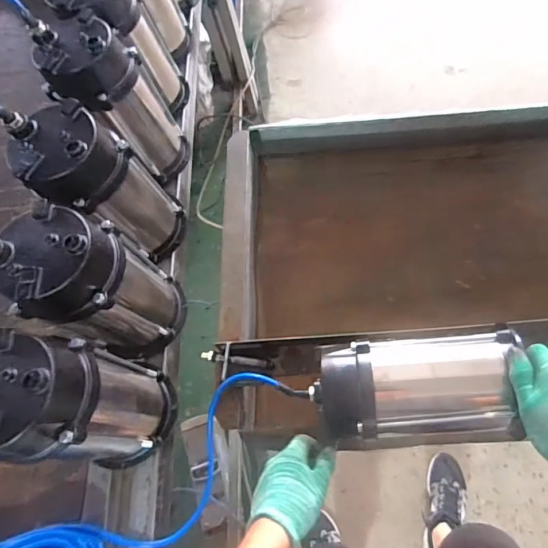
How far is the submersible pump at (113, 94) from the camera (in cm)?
66.9
